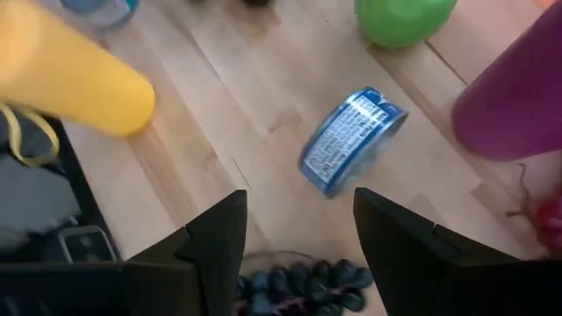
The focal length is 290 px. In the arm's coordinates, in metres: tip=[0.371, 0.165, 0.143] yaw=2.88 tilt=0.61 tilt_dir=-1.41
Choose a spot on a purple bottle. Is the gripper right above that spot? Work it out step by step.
Purple bottle: pixel (507, 108)
Where the gripper would land: (339, 207)
Error right in the image ~ 0.107 m
Error up in the image ~ 0.057 m
Image right, in the arm's axes = (cos(yaw), sin(yaw)) = (cos(2.88), sin(2.88)) = (-0.966, 0.259)
Image up, in the arm's axes = (-sin(yaw), cos(yaw)) = (-0.259, -0.966)
Move = error right * image right + error up * image up = 0.107 * (-0.966, 0.259) + 0.057 * (-0.259, -0.966) = (-0.118, -0.027) m
Goal = tip + move = (0.371, 0.165) + (-0.118, -0.027) = (0.253, 0.138) m
Length of the move = sqrt((-0.118)**2 + (-0.027)**2) = 0.121 m
Lined up (within 0.02 m)? 0.121 >= 0.02, so no
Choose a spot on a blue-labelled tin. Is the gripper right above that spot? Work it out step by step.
Blue-labelled tin: pixel (348, 141)
Where the gripper would land: (339, 207)
Error right in the image ~ 0.013 m
Error up in the image ~ 0.040 m
Image right, in the arm's axes = (cos(yaw), sin(yaw)) = (cos(2.88), sin(2.88)) = (-0.966, 0.259)
Image up, in the arm's axes = (-sin(yaw), cos(yaw)) = (-0.259, -0.966)
Move = error right * image right + error up * image up = 0.013 * (-0.966, 0.259) + 0.040 * (-0.259, -0.966) = (-0.023, -0.035) m
Goal = tip + move = (0.371, 0.165) + (-0.023, -0.035) = (0.348, 0.130) m
Length of the move = sqrt((-0.023)**2 + (-0.035)**2) = 0.042 m
Lined up (within 0.02 m)? 0.042 >= 0.02, so no
